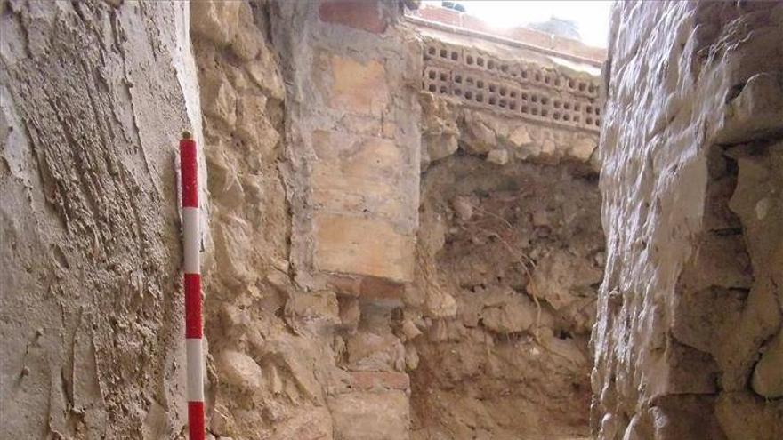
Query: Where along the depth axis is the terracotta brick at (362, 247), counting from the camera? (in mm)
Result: 2622 millimetres
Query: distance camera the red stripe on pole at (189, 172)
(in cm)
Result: 179.0 centimetres
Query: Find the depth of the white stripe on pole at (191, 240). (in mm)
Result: 1783 millimetres
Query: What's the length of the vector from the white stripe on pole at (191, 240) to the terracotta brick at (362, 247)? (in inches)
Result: 34.5 inches
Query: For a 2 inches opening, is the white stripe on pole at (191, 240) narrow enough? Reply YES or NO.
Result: YES
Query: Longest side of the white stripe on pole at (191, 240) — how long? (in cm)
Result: 10.4 centimetres
